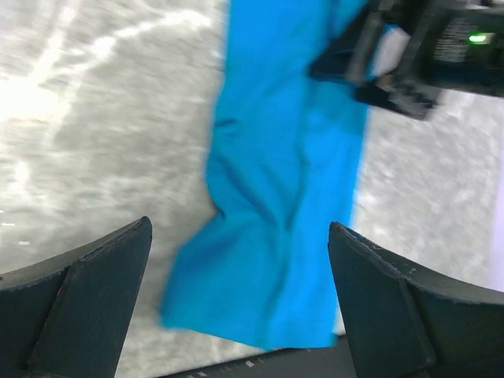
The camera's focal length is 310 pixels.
the cloth at x=250, y=283 offset from the gripper tips along pointing direction = 4.0cm
the cloth at x=250, y=283 side-to-side offset relative to the gripper = Right by 0.5cm
